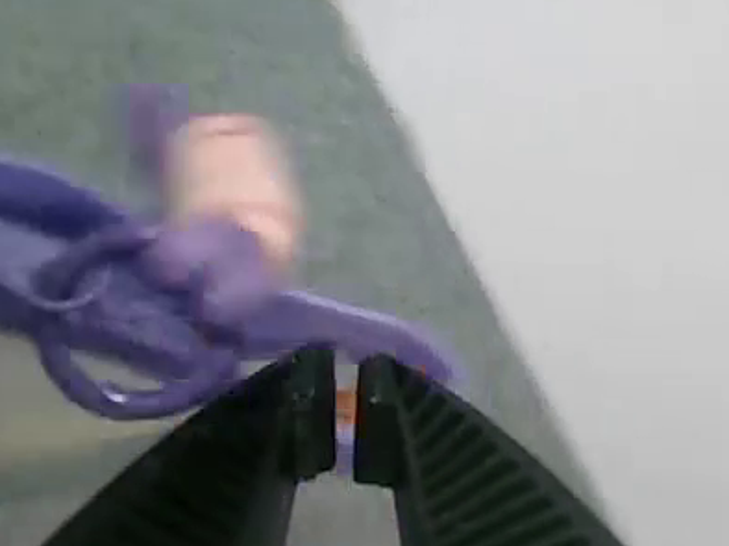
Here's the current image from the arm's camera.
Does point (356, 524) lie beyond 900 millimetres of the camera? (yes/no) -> no
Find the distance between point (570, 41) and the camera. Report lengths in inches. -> 17.9 inches, roughly.
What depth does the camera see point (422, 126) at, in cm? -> About 52.5 centimetres from the camera.
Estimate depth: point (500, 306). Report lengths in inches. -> 20.4 inches or so.
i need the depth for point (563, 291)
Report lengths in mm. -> It's 492 millimetres away.
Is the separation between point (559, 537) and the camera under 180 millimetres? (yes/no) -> yes
